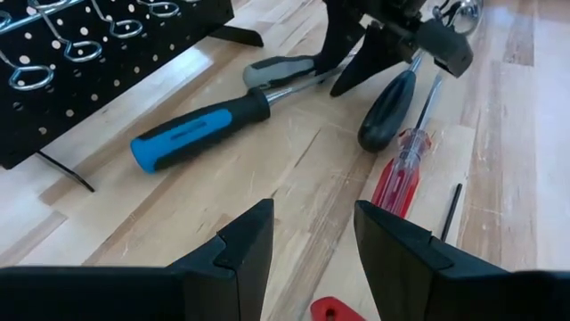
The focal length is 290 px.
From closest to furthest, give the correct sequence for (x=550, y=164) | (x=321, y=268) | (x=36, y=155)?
(x=321, y=268)
(x=550, y=164)
(x=36, y=155)

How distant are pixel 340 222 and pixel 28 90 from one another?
0.26m

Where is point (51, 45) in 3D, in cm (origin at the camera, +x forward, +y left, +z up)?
(22.2, 18.4, 9.2)

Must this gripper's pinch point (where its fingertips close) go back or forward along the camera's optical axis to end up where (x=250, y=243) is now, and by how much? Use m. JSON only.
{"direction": "back", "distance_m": 0.039}

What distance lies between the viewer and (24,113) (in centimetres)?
22.4

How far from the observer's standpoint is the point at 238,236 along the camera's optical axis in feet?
0.24

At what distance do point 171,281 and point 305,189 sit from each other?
0.20m

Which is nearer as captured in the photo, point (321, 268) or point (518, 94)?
point (321, 268)

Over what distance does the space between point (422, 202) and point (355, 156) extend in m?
0.07

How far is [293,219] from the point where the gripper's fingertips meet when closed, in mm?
109

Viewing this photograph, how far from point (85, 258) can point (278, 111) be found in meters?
0.21

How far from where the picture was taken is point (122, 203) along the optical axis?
240 millimetres

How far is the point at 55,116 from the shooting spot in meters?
0.24

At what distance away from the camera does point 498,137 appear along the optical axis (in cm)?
25.6

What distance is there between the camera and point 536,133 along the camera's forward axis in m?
0.26

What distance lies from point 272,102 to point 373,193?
0.14 metres

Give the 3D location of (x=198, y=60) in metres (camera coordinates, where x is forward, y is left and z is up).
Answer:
(0.390, 0.121, 0.140)

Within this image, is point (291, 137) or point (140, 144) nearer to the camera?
point (140, 144)

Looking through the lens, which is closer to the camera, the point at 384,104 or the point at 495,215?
the point at 495,215

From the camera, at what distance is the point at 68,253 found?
8.47 inches

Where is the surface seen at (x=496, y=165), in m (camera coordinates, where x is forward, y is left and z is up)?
(0.235, -0.172, -0.002)

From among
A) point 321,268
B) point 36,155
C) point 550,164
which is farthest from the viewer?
point 36,155

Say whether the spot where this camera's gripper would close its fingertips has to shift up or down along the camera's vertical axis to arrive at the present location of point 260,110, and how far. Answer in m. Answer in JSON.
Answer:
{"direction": "up", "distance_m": 0.070}

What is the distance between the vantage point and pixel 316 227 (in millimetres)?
211

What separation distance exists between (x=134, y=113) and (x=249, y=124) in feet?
0.45

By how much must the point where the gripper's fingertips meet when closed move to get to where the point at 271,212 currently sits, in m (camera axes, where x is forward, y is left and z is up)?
(-0.014, 0.016, 0.003)

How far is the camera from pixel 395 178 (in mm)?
207
